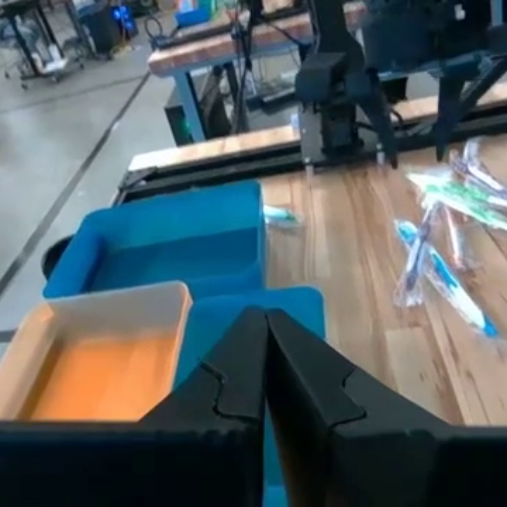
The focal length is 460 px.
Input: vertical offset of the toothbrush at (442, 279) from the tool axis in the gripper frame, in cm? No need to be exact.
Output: 13cm down
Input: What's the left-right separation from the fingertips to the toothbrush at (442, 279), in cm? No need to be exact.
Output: 21cm right
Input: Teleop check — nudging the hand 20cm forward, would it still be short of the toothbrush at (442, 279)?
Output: Yes
